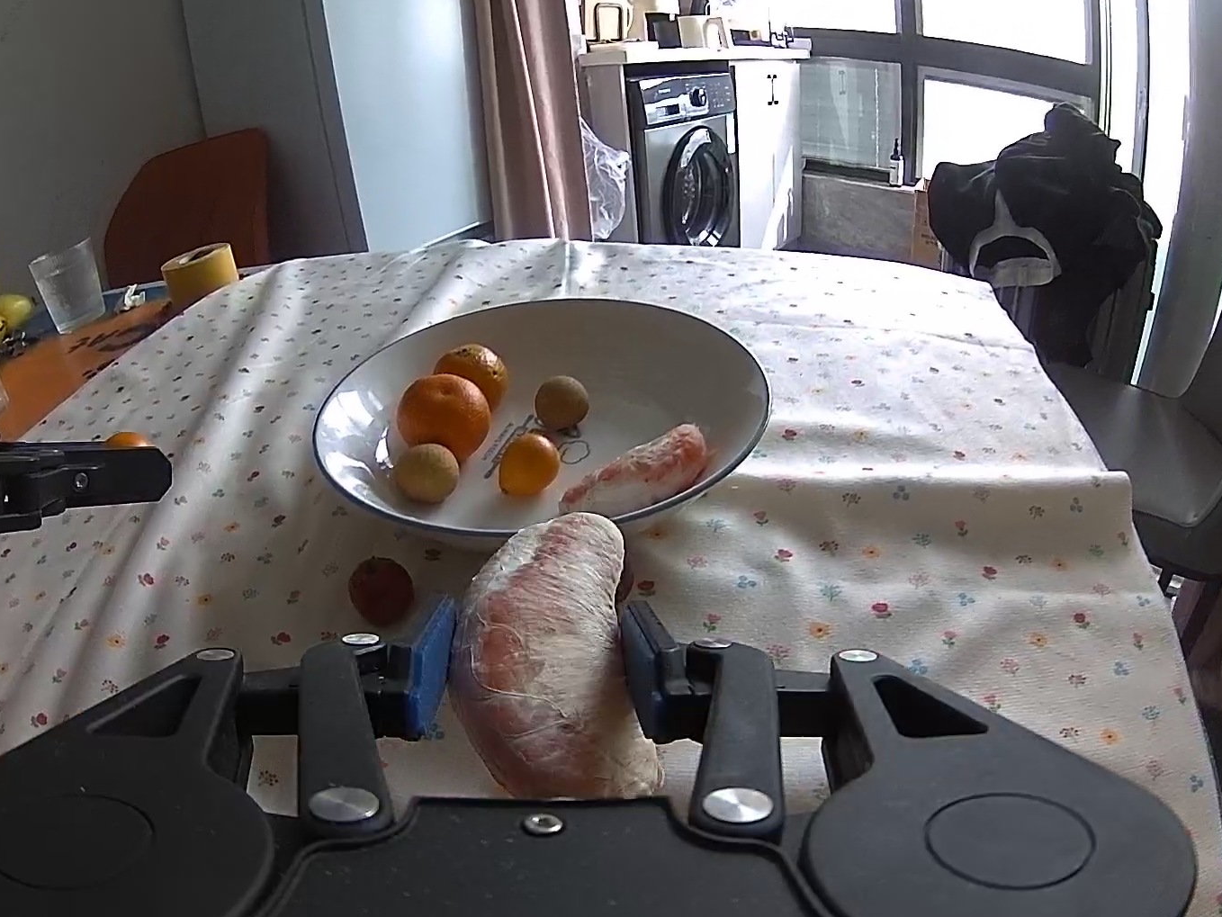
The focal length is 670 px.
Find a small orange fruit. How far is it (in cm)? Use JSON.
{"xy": [529, 462], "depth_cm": 28.6}
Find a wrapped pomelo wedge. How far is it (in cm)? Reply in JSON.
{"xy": [636, 477], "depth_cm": 25.7}
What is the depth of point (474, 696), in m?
0.11
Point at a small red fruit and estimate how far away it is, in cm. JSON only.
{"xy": [380, 590], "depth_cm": 24.1}
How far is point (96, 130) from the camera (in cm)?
107.7
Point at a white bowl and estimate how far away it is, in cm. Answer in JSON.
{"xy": [711, 342], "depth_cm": 33.3}
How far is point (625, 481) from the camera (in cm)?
25.7
